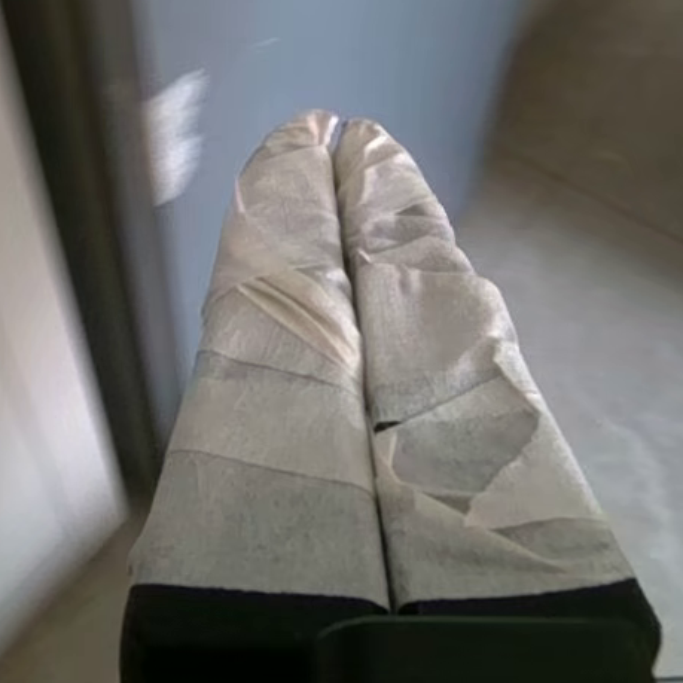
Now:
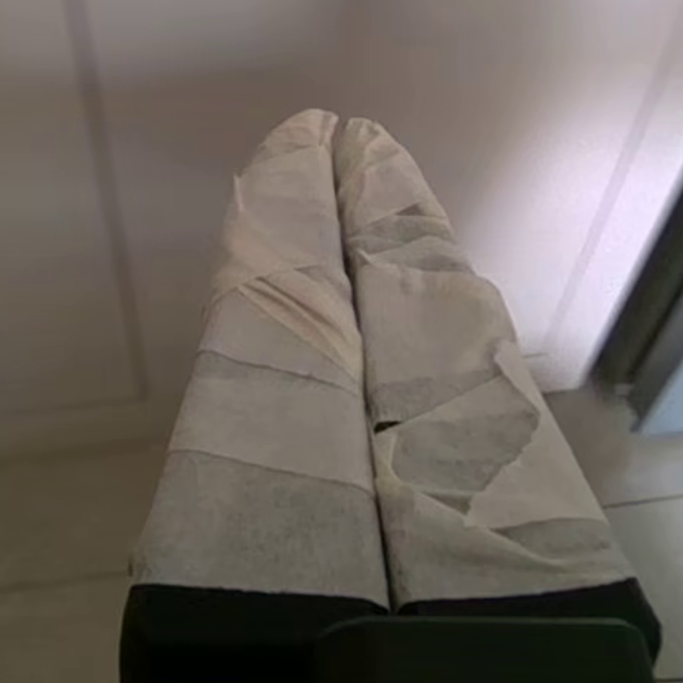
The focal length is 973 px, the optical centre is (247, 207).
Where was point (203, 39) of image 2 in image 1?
hidden
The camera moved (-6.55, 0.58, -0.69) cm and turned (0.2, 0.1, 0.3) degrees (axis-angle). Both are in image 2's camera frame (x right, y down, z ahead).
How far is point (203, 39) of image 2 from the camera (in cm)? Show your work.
Same point in image 1: hidden, so can't triangulate
Depth ≈ 68.3 cm
